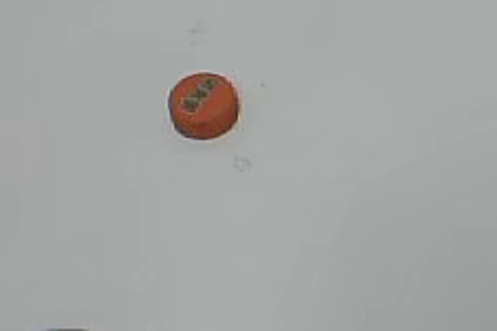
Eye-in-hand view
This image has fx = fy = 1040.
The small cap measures 3 centimeters across.
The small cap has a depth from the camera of 43 centimeters.
